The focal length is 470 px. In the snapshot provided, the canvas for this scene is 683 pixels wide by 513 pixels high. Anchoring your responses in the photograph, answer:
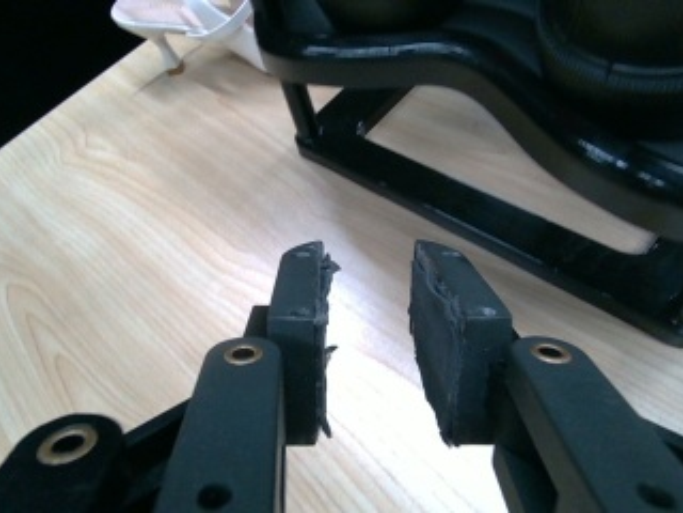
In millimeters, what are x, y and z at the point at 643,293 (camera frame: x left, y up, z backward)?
(-145, -18, -224)

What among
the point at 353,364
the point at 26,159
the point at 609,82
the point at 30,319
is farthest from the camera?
the point at 26,159

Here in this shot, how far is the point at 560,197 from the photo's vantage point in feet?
0.905

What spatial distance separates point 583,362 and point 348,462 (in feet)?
0.583

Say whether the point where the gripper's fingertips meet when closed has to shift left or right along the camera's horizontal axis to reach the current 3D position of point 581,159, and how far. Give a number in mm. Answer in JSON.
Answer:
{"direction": "right", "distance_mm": 75}

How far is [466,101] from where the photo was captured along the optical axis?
1.106 feet

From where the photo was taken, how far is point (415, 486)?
0.210 metres

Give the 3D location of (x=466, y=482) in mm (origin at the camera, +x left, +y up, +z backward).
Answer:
(-56, -100, -207)

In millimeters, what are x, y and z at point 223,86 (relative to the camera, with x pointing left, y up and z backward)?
(107, 153, -415)

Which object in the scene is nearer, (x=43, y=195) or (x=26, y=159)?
(x=43, y=195)

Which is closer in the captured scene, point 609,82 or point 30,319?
point 609,82

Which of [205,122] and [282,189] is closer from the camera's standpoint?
[282,189]

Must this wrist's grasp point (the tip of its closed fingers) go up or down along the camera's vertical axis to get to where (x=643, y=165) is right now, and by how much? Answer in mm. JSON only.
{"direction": "up", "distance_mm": 35}

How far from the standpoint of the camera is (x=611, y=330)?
229 mm

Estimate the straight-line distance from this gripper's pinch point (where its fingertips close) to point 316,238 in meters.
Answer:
0.189

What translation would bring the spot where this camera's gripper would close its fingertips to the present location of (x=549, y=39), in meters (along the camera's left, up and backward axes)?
(-0.063, 0.078, -0.042)

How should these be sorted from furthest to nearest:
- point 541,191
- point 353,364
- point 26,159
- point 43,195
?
point 26,159, point 43,195, point 541,191, point 353,364

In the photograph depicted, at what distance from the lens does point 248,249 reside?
12.07 inches

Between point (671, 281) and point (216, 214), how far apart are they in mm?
272

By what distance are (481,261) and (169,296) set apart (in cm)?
19.5

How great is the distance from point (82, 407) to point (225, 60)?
1.064 feet

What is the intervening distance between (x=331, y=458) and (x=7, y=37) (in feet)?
1.941

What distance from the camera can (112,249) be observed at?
0.334m

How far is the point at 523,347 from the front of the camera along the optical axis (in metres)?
0.072

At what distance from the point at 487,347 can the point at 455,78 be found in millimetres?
153

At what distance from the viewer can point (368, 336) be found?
25.5 centimetres

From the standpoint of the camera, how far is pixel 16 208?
38.5 cm
